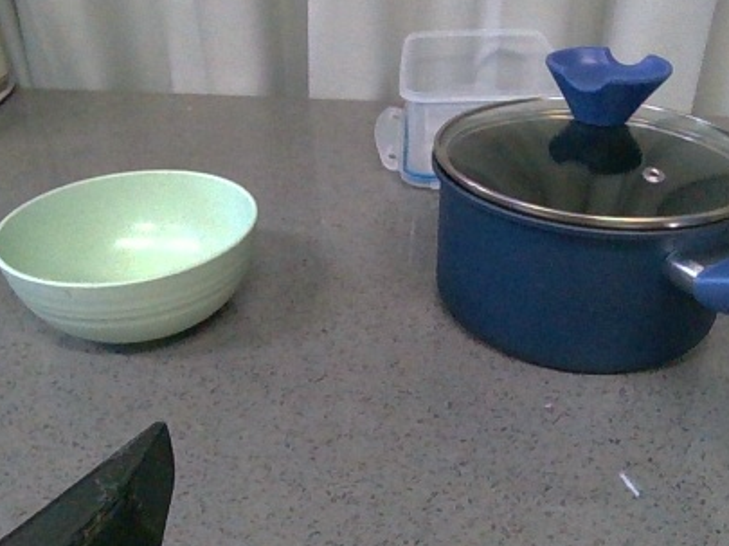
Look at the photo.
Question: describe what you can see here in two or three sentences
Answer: a pale green bowl sits on the left of a speckled grey surface, and a blue pot with a glass lid is on the right. behind the pot there's a clear plastic container, with a pale curtain in the background. a dark gripper tip pokes in at the bottom left.

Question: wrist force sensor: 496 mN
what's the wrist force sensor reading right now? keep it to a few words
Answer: 496 mN

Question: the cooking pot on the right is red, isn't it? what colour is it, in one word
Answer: blue

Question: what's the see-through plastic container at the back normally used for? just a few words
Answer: storing food

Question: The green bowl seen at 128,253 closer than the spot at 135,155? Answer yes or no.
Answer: yes

